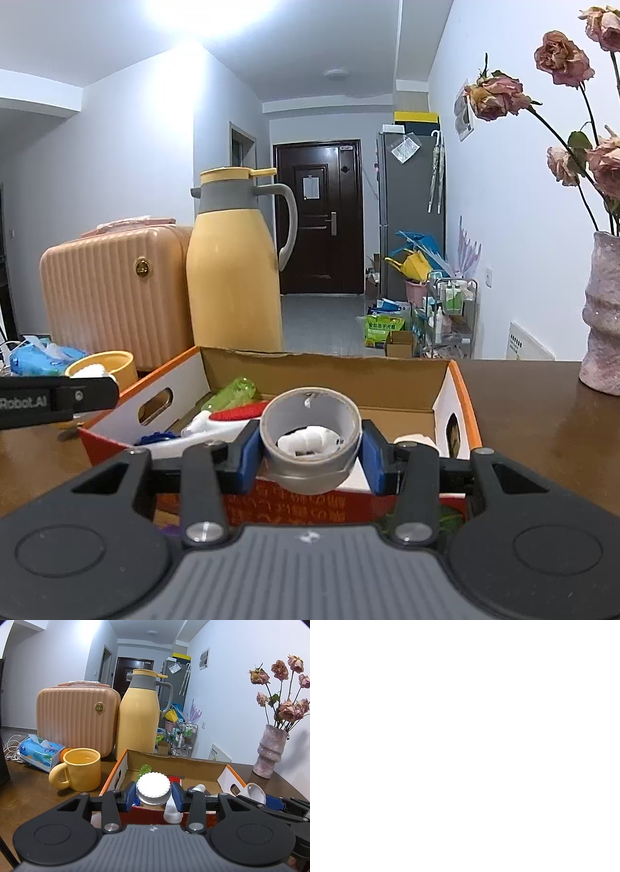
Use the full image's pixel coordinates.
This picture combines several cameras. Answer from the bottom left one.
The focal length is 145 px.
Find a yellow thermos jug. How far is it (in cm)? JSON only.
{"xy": [139, 721], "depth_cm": 43.1}
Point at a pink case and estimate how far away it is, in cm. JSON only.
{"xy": [77, 719], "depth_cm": 40.0}
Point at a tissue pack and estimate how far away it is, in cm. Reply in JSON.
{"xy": [41, 752], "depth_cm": 31.5}
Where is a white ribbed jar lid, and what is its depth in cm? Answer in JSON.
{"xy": [153, 787], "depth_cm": 14.3}
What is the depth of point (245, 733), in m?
1.01
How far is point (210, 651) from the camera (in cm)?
167.4
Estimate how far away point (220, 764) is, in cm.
42.9
